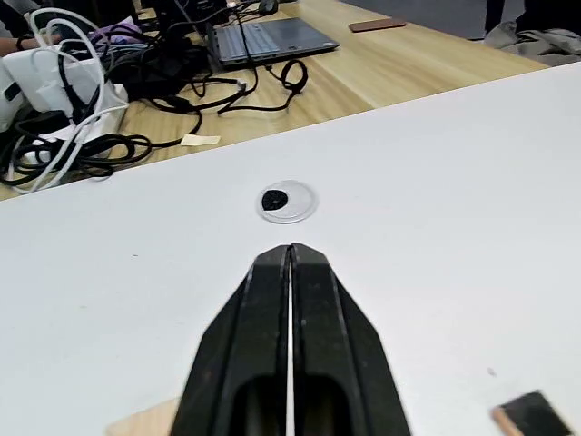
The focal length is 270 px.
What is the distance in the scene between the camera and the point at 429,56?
49.4 cm

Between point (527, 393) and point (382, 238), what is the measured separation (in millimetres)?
119

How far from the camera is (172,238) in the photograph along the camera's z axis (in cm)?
23.6

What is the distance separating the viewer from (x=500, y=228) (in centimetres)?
21.0

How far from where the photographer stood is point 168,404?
147 millimetres

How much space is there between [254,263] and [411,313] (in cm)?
13.1

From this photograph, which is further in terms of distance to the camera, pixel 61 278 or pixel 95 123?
pixel 95 123

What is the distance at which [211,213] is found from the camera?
0.254 metres

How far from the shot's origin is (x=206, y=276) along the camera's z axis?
0.206m

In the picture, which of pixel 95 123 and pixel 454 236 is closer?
pixel 454 236

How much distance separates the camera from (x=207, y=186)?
0.924 ft

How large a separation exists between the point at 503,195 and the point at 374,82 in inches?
11.73

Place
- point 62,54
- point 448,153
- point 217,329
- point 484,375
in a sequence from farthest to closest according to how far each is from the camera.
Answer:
point 62,54 → point 448,153 → point 484,375 → point 217,329

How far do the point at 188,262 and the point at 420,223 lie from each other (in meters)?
0.187

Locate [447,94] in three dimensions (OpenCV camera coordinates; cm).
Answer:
(21.1, -19.0, 37.0)

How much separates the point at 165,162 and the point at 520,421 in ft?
1.197

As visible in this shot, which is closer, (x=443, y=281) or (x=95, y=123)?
(x=443, y=281)

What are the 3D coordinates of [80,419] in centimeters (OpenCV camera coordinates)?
(-11.4, 10.0, 14.8)

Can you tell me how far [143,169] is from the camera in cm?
31.6

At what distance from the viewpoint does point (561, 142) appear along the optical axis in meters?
0.275

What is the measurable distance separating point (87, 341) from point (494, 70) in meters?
0.608

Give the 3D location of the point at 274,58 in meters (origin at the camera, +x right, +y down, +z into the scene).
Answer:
(-0.031, -0.359, 0.561)

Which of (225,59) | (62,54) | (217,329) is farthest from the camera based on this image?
(225,59)
